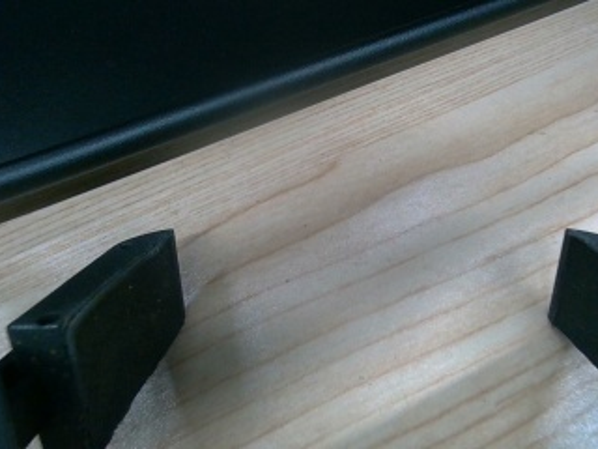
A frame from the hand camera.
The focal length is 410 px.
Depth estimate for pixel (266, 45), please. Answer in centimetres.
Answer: roughly 16.6 cm
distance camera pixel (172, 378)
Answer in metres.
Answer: roughly 0.125 m
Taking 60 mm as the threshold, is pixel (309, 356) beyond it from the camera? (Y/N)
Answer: Y
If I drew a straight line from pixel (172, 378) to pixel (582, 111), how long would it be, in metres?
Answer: roughly 0.180 m
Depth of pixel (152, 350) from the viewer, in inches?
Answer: roughly 3.4 in
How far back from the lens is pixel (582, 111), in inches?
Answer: roughly 6.1 in
